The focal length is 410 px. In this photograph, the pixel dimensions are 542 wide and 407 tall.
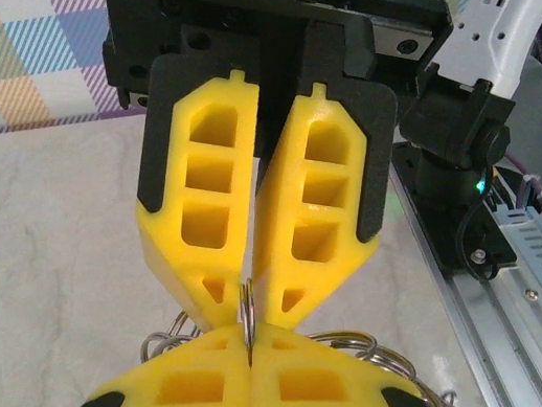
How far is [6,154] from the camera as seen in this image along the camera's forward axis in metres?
0.63

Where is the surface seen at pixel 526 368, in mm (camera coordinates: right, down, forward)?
(202, 130, 338)

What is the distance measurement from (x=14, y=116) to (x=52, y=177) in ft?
0.79

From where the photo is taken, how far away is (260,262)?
104 millimetres

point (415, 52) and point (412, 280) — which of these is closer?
point (415, 52)

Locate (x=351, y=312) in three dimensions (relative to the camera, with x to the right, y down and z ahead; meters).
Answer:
(0.073, 0.099, 0.382)

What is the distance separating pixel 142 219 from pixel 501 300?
0.38 metres

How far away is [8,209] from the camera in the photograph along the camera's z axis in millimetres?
531

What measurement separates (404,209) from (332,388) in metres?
0.41

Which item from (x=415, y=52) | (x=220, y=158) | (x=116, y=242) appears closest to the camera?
(x=220, y=158)

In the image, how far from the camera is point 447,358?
346 mm

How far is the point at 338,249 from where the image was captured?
9.8 cm

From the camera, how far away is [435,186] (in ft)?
1.39

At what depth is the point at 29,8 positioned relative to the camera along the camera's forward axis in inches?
23.11

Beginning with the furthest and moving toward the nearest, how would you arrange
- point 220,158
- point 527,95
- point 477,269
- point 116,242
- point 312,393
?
point 527,95 > point 116,242 > point 477,269 > point 220,158 > point 312,393

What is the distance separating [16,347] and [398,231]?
40.1cm

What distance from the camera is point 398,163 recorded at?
0.50 m

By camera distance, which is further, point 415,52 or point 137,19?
point 415,52

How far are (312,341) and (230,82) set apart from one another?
6.1 cm

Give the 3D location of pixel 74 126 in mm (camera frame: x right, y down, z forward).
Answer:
(-329, -130, 665)

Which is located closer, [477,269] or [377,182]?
[377,182]

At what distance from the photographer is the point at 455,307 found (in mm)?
377

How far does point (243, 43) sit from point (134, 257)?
39.1cm
